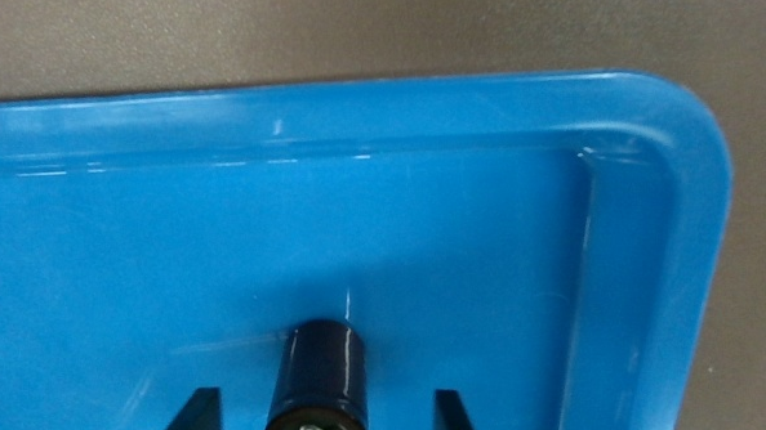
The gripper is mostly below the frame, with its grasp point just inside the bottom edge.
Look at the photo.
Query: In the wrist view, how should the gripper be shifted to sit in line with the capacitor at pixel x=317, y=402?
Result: left: 0 millimetres, then up: 22 millimetres
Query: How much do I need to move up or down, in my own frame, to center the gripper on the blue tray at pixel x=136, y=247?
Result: up: 60 millimetres
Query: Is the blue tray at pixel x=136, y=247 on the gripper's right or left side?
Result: left
